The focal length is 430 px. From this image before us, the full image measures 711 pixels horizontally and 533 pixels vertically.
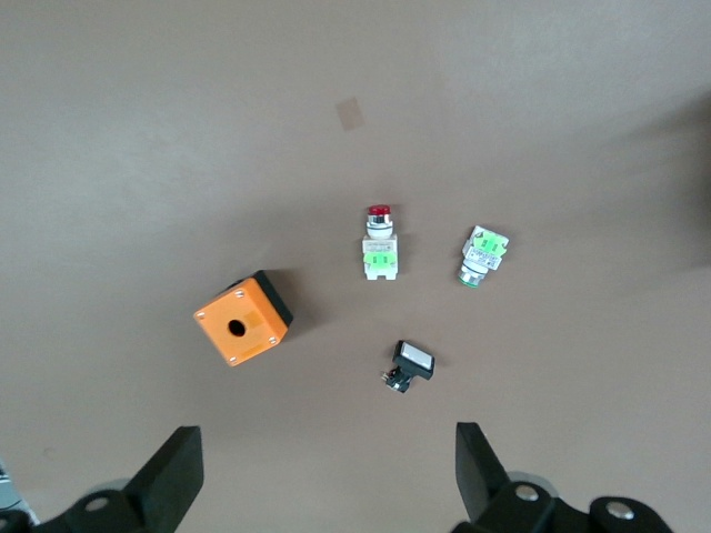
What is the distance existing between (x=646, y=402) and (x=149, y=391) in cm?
65.0

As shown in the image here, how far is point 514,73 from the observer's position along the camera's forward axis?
0.424 meters

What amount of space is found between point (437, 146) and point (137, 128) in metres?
0.336

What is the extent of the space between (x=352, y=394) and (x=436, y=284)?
0.611ft

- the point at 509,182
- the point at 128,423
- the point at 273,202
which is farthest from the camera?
the point at 128,423

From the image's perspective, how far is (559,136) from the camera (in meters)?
0.438

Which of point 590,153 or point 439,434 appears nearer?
point 590,153

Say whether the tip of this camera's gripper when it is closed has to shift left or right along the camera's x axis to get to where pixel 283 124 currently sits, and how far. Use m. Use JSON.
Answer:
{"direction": "left", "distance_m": 0.071}

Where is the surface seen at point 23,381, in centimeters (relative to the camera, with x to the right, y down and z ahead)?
(-48.7, 16.0, 62.0)

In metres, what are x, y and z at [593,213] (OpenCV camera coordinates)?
(0.251, -0.062, 0.458)

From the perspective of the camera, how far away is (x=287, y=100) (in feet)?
1.498

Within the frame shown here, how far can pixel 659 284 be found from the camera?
0.474m

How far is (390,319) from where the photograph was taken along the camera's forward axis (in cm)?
52.4

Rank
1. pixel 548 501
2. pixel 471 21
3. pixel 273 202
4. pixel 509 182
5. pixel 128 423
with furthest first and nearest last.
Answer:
1. pixel 128 423
2. pixel 273 202
3. pixel 509 182
4. pixel 471 21
5. pixel 548 501

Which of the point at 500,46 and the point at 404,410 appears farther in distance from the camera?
the point at 404,410

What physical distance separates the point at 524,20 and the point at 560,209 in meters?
0.190

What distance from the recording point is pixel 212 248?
0.521 m

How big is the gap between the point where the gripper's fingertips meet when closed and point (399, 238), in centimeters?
34.6

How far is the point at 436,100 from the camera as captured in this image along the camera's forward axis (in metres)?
0.440

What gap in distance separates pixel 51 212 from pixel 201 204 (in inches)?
7.81

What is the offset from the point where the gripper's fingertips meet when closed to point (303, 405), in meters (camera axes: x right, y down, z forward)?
(-0.064, 0.119, 0.415)

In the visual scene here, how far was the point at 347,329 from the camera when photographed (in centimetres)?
53.5

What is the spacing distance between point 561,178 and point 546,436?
0.330 m

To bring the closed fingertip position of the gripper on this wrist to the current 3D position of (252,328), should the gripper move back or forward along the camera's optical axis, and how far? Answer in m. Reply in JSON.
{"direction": "forward", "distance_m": 0.315}

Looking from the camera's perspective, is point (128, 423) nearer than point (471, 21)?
No

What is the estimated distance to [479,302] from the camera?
504 millimetres

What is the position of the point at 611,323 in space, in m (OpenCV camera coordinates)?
(0.292, 0.061, 0.494)
